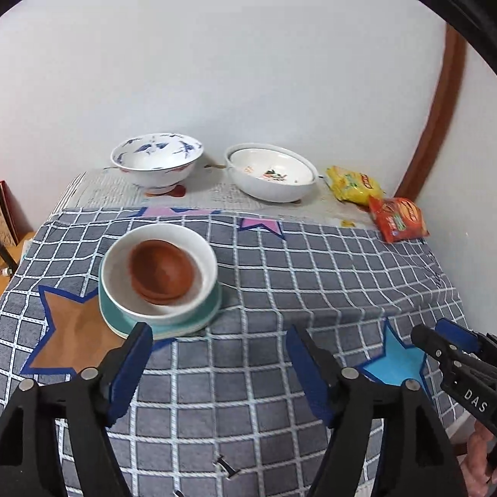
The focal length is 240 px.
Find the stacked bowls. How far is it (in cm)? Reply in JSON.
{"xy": [158, 268], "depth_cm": 26.7}
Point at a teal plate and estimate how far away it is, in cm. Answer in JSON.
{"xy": [162, 321], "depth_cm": 21.1}
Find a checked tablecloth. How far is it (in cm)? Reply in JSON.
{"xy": [262, 268], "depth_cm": 34.3}
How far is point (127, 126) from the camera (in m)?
0.44
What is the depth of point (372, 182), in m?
0.51
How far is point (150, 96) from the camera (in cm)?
39.8
